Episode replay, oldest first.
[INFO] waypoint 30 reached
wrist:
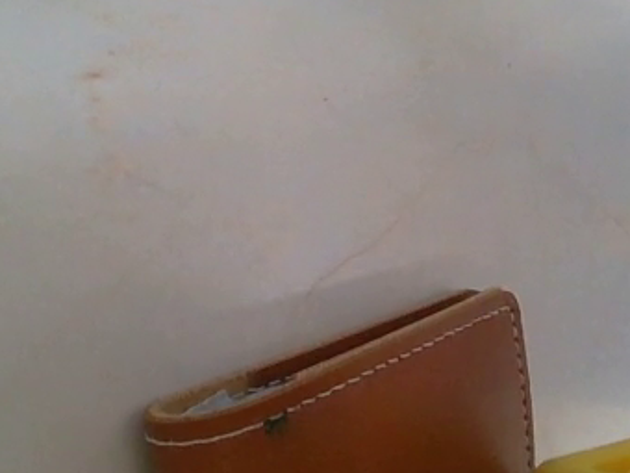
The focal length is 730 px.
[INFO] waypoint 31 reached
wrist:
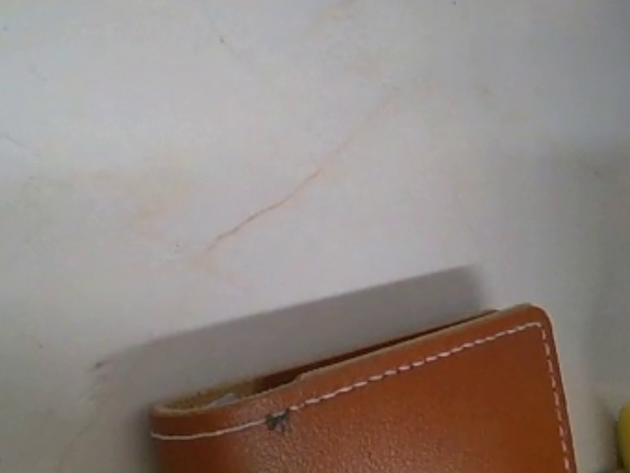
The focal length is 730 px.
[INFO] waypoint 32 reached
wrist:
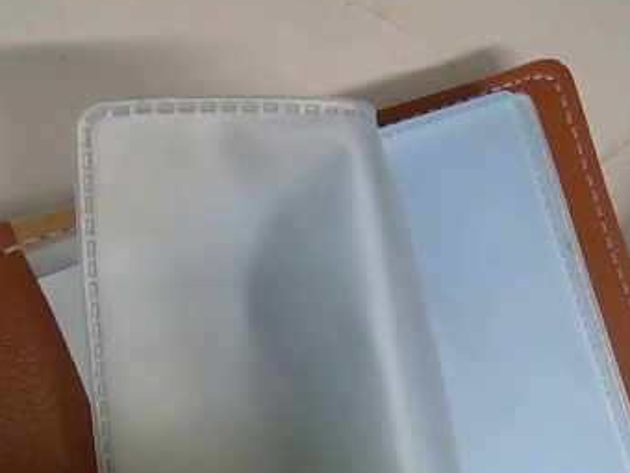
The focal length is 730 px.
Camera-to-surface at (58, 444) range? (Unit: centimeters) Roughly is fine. I'd say 8 cm.
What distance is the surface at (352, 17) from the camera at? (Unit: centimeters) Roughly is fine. About 13 cm from the camera.
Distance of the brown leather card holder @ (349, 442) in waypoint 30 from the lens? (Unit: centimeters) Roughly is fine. Somewhere near 10 cm.
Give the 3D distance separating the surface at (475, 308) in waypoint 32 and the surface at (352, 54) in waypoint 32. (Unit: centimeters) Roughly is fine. Around 5 cm, point to point.
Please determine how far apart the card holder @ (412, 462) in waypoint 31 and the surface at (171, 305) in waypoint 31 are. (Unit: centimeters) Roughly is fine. Close to 4 cm.
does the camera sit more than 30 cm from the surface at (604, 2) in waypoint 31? no
